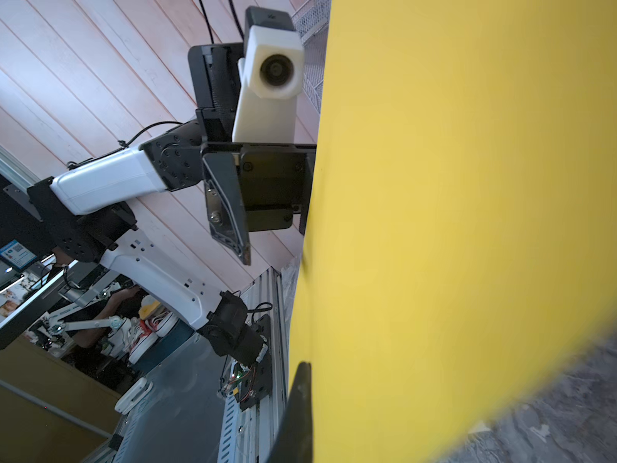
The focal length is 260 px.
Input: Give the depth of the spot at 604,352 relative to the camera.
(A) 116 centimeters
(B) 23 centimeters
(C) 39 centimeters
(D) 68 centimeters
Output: B
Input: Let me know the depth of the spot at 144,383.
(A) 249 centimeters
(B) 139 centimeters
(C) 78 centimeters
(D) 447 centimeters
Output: C
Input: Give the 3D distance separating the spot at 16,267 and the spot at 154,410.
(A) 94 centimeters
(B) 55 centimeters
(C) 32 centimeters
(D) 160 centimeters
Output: B
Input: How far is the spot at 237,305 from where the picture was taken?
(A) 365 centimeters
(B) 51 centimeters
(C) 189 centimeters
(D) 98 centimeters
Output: B
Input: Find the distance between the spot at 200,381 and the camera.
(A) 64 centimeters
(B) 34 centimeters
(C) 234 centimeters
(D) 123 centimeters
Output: A
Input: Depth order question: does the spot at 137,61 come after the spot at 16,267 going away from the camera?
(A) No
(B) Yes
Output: A
